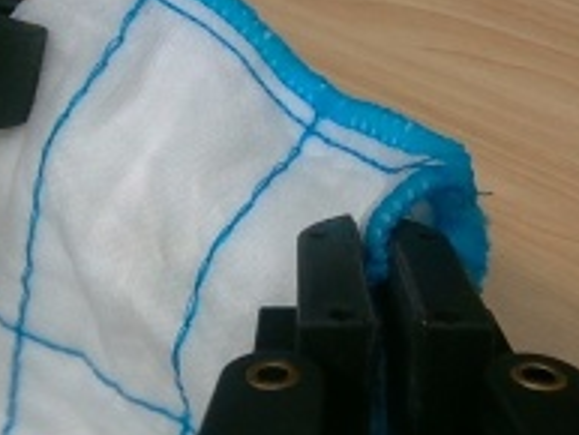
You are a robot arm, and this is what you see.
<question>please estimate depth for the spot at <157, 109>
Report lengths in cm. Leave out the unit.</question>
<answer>11.8</answer>
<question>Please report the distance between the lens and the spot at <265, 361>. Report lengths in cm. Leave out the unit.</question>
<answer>7.0</answer>
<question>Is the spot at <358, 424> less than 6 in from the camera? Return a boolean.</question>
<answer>True</answer>
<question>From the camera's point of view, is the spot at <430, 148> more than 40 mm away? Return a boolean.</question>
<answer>True</answer>
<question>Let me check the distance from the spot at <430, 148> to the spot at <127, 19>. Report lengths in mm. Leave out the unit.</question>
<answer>63</answer>
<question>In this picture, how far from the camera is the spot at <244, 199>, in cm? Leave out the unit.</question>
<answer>10.5</answer>
